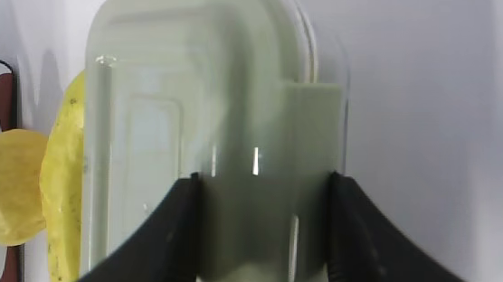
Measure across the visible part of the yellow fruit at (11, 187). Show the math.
Real span ≈ 7.3 cm
Edges: (11, 130), (11, 245)
Span in pixels = 245 - 130 = 115 px
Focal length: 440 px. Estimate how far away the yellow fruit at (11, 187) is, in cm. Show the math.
Depth = focal length × real span / span in pixels = 440 × 7.3 / 115 = 27.9 cm
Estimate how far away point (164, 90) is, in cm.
12.5
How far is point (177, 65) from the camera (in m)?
0.12
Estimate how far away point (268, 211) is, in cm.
10.1
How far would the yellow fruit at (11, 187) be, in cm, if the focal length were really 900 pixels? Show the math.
Depth = focal length × real span / span in pixels = 900 × 7.3 / 115 = 57.1 cm
